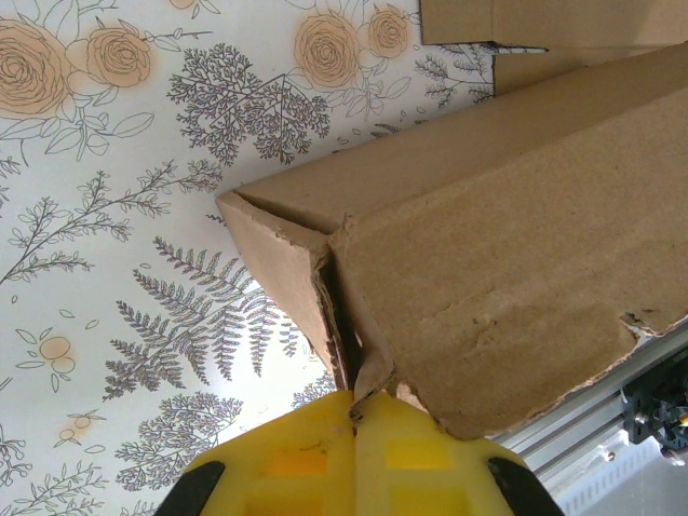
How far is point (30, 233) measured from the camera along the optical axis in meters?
0.196

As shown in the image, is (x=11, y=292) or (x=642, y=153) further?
(x=11, y=292)

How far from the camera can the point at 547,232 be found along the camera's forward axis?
0.341 ft

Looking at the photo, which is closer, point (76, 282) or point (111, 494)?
point (76, 282)

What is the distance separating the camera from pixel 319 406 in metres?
0.083

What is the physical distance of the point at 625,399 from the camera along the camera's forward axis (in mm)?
421

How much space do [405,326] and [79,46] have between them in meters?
0.201

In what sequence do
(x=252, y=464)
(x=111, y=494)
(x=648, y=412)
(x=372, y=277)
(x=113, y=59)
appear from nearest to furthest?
(x=252, y=464) → (x=372, y=277) → (x=113, y=59) → (x=111, y=494) → (x=648, y=412)

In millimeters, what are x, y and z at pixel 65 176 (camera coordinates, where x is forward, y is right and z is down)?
(197, -131, -38)

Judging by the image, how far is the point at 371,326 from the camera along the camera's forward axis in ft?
0.301

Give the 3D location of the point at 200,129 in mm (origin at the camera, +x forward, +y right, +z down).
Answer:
(217, -74, -67)

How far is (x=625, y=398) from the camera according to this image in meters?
0.421

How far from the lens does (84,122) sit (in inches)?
7.72

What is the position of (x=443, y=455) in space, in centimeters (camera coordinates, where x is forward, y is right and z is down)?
(6.8, 1.6, 3.2)

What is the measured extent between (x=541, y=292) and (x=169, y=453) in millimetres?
231

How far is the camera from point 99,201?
205 mm

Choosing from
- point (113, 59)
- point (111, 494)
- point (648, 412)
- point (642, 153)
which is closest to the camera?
point (642, 153)

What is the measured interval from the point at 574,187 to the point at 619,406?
420 millimetres

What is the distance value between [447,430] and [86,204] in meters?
0.201

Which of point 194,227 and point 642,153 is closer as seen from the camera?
point 642,153

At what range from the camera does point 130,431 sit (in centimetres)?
23.0

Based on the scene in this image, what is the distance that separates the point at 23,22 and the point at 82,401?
179mm
